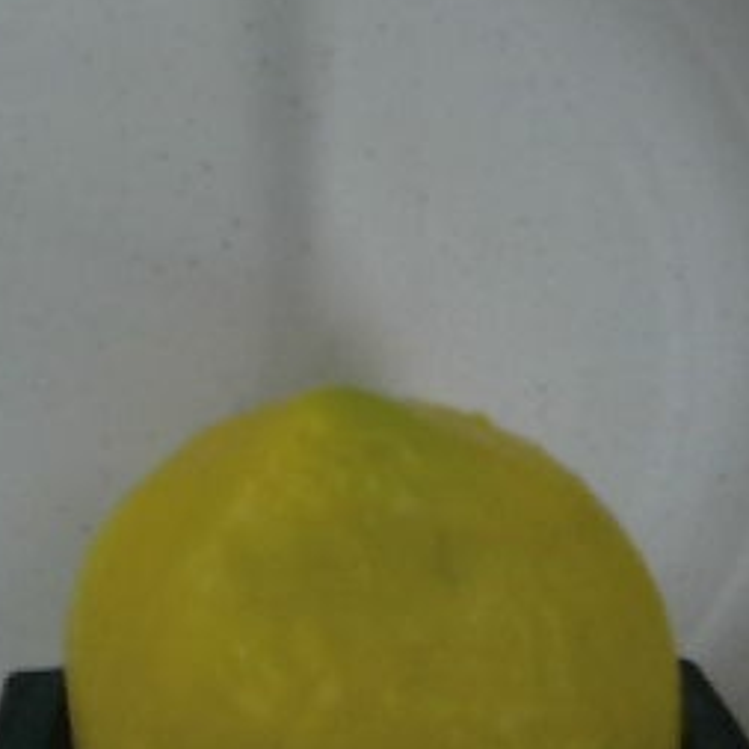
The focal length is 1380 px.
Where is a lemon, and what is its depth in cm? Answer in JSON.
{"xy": [374, 688], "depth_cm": 12.2}
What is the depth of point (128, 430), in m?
0.18
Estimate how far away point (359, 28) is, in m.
0.16
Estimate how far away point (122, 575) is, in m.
0.14
